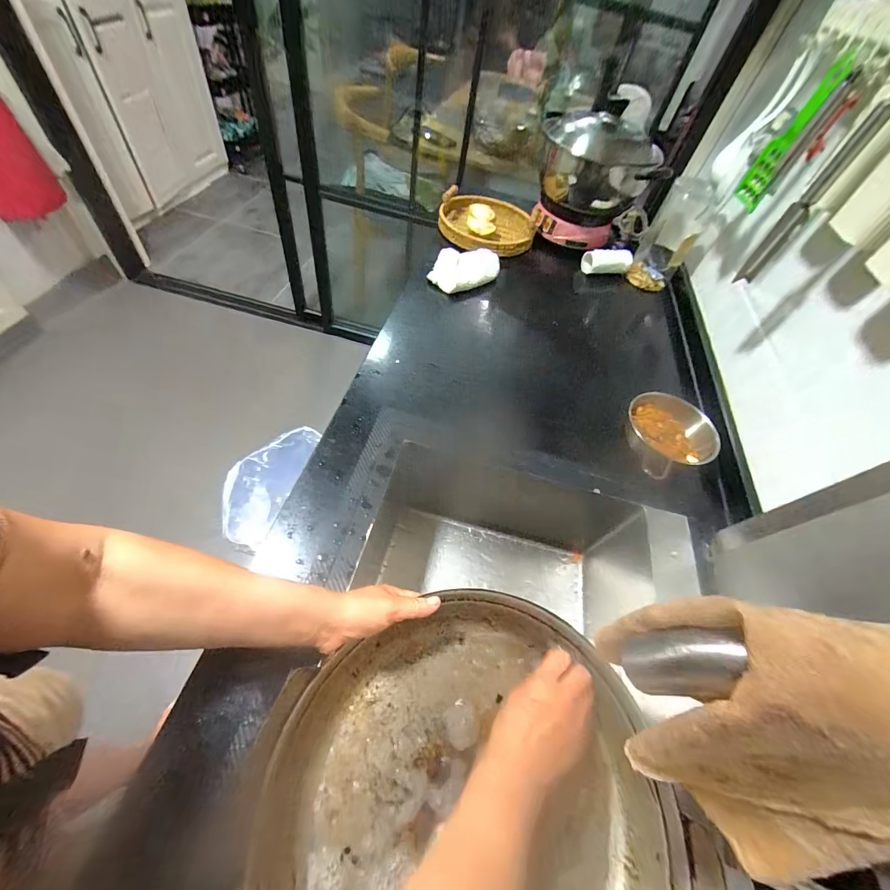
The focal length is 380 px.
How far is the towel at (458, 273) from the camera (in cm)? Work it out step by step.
Edges: (428, 272), (499, 273)
Real size ≈ 14.6 cm
Size in the image = √((499 − 428)² + (273 − 272)²) = 71 px
Depth = focal length × real size / size in the image = 380 × 14.6 / 71 = 78.1 cm
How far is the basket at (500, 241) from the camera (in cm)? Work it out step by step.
Edges: (438, 214), (535, 234)
Real size ≈ 23.5 cm
Size in the image = √((535 − 438)² + (234 − 214)²) = 99 px
Depth = focal length × real size / size in the image = 380 × 23.5 / 99 = 90.2 cm
